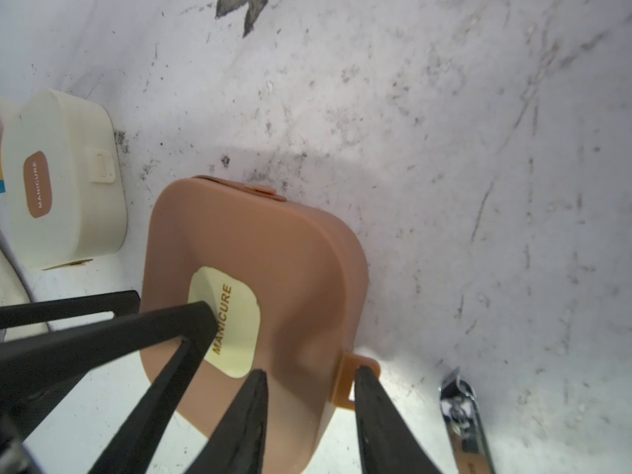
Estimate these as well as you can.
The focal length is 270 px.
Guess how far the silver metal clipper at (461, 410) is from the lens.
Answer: 9.5 centimetres
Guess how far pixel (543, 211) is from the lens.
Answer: 8.9 centimetres
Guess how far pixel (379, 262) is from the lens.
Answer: 11.2 centimetres
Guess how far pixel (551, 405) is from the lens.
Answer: 9.2 centimetres
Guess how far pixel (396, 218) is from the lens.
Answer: 10.8 centimetres
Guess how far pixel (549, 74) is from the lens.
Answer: 8.5 centimetres
